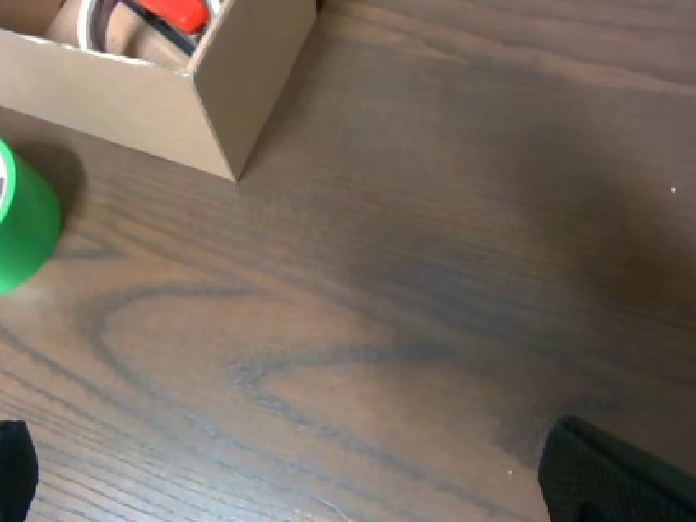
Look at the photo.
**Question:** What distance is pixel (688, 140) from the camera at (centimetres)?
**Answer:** 32.5 centimeters.

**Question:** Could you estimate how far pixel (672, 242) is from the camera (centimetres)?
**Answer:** 30.4 centimeters.

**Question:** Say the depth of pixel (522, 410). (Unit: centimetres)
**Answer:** 27.4 centimeters.

